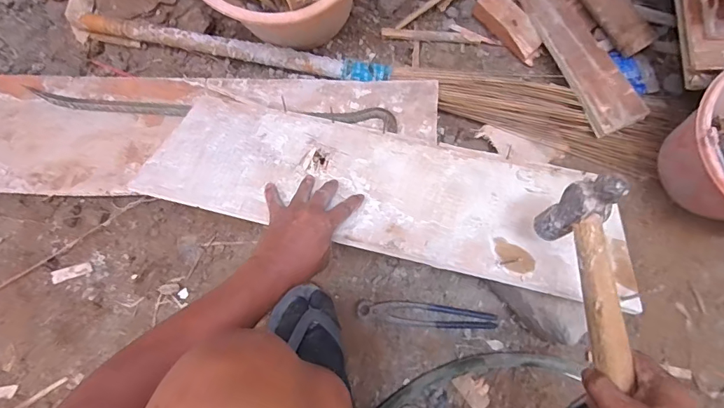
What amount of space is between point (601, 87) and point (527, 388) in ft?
1.70

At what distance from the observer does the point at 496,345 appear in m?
0.73

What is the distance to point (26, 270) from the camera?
2.344 feet

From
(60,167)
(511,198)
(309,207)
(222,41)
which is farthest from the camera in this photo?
(222,41)

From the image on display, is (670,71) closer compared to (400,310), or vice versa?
(400,310)

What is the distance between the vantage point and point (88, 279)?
726 millimetres

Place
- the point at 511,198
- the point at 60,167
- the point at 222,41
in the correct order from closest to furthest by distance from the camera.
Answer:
1. the point at 511,198
2. the point at 60,167
3. the point at 222,41

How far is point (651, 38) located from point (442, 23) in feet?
1.20

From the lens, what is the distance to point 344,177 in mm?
606

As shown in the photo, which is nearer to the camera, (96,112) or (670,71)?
(96,112)

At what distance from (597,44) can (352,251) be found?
0.58 metres

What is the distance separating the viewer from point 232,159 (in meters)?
0.61

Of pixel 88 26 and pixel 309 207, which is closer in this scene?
pixel 309 207

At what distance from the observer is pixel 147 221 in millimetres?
745

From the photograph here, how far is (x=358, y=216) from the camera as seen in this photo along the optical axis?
55.8cm

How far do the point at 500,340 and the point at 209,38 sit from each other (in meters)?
0.74

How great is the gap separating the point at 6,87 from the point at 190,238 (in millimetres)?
421

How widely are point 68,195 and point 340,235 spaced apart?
0.49 m

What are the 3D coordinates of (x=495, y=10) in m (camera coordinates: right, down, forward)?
(0.248, -0.359, 0.806)

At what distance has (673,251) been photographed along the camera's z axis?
723 millimetres

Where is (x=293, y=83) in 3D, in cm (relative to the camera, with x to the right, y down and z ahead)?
(-12.0, -20.9, 75.9)

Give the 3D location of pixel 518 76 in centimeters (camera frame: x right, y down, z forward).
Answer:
(29.4, -24.0, 81.6)

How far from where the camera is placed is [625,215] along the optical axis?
0.74 meters
